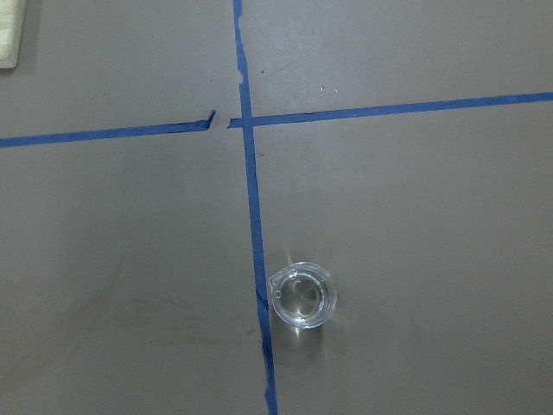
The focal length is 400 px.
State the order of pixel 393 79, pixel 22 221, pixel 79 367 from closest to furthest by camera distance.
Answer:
pixel 79 367 < pixel 22 221 < pixel 393 79

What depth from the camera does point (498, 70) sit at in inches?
16.93

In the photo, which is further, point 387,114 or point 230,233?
point 387,114

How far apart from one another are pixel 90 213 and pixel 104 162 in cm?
5.2

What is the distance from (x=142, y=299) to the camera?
14.11 inches

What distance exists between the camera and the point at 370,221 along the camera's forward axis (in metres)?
0.38

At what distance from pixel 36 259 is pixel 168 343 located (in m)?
0.15

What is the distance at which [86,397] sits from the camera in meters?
0.34

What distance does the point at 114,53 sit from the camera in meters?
0.43

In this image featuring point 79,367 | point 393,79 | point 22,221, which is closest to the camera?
point 79,367

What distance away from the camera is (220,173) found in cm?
39.3

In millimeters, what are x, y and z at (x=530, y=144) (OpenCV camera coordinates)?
(258, -63, 407)

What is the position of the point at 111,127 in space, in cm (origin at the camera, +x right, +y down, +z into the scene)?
(-16.9, -8.0, 40.5)

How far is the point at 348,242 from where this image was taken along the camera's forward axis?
0.38 m

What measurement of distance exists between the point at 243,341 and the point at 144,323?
0.09 m

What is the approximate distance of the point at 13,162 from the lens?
393 mm

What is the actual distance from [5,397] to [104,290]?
4.53 inches

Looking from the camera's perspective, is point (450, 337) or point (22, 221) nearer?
point (450, 337)

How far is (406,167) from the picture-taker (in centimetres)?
39.8

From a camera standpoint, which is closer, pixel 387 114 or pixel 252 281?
pixel 252 281

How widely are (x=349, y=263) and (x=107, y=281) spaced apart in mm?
222

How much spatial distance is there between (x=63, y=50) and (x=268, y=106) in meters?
0.23

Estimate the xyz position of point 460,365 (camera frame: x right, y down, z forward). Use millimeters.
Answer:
(160, 139, 347)
